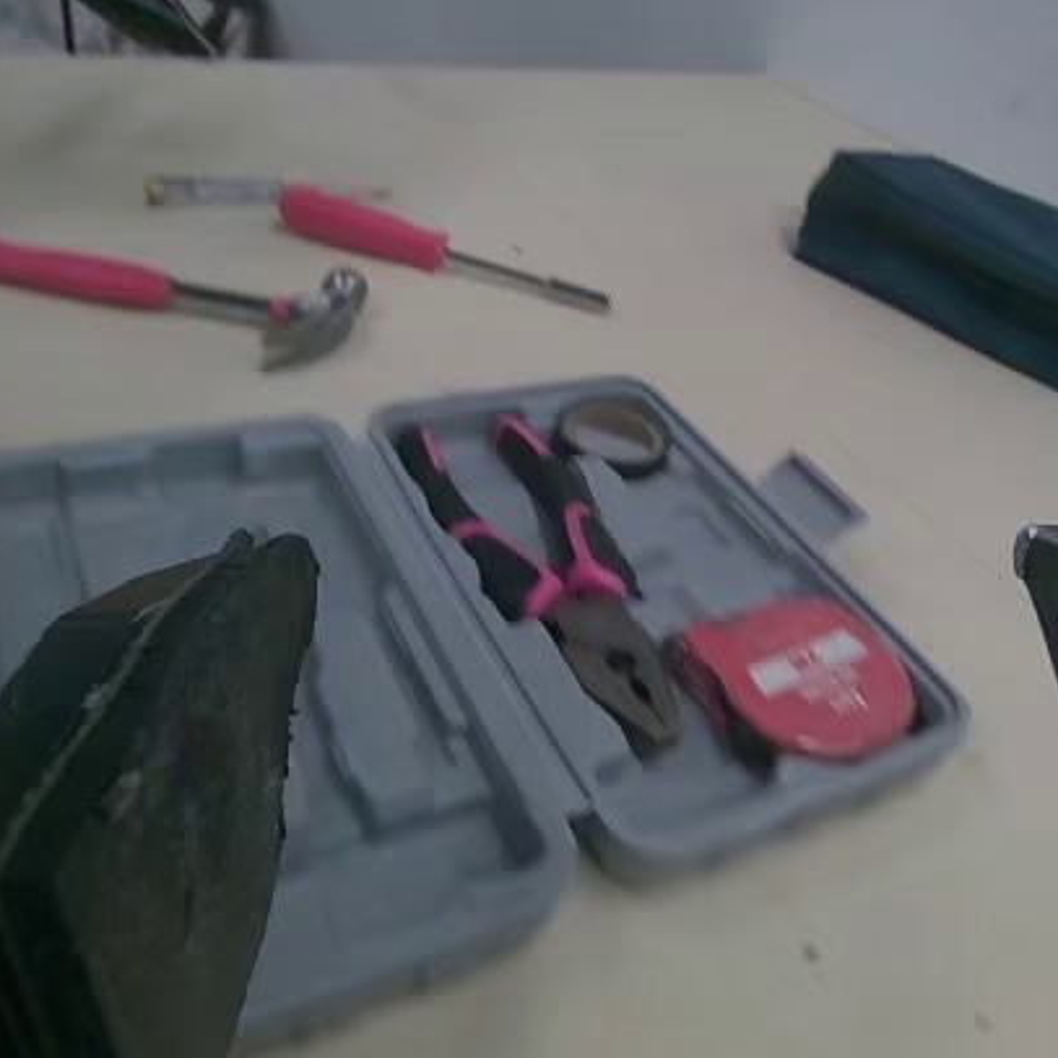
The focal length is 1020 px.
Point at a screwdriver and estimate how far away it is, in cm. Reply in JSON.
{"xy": [326, 219], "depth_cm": 50.6}
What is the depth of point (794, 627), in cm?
30.0
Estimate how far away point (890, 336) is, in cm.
55.0
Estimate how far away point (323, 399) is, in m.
0.40
